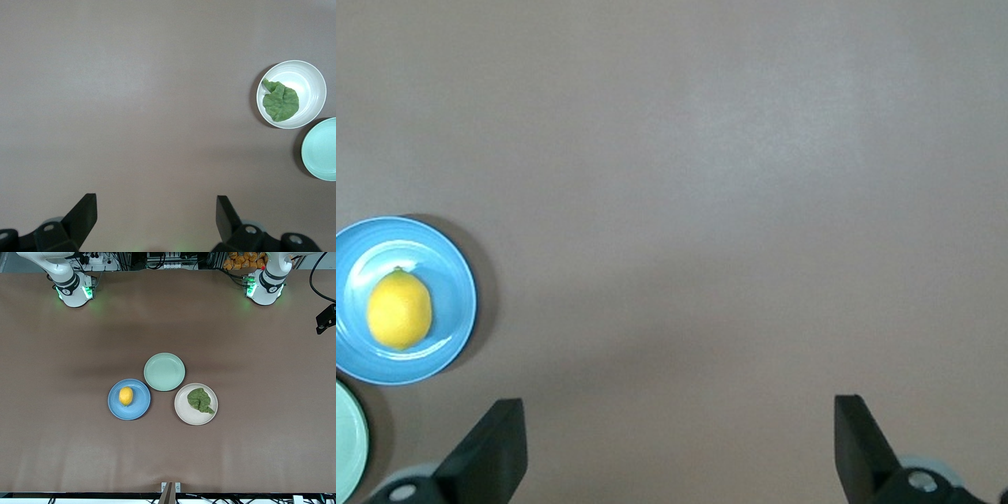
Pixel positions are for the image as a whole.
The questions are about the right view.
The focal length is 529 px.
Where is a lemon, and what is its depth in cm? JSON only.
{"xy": [397, 310], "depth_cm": 57.1}
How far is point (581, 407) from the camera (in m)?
0.64
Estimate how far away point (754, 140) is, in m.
0.63
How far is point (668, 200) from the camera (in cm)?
63.4
